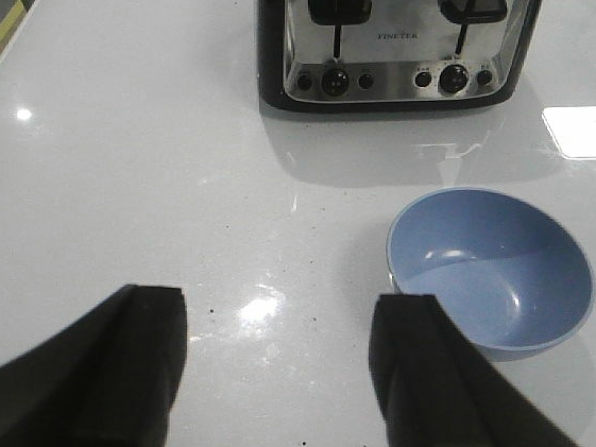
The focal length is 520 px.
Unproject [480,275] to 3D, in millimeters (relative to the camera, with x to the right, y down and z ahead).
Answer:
(142, 40, 412)

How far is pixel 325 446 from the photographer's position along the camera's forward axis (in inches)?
13.18

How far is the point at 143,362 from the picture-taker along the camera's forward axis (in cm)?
9.1

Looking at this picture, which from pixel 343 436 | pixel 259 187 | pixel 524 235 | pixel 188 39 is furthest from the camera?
pixel 188 39

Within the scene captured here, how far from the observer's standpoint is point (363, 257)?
43.1 cm

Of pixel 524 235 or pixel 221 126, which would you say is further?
pixel 221 126

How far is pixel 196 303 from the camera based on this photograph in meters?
0.40

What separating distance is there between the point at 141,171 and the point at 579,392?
0.40 meters

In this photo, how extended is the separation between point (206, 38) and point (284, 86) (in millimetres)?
202

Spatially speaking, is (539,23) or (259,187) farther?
(539,23)

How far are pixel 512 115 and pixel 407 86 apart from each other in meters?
0.12

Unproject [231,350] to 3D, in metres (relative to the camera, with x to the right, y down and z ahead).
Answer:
(-0.048, 0.091, 0.375)

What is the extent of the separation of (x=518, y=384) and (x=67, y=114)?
1.625 ft

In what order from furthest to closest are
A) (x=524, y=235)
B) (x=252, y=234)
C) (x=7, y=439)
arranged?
(x=252, y=234) > (x=524, y=235) > (x=7, y=439)

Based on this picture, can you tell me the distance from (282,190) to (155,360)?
1.284 feet

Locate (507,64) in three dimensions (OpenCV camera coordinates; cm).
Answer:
(20.1, -15.3, 50.5)

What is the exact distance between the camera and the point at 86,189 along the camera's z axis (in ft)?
1.58

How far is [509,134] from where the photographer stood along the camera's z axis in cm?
53.1

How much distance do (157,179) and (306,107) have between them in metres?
0.17

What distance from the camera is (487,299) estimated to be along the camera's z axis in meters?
0.40

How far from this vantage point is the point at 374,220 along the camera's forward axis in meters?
0.46

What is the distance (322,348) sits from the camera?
377 millimetres

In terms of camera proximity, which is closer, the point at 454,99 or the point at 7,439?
the point at 7,439
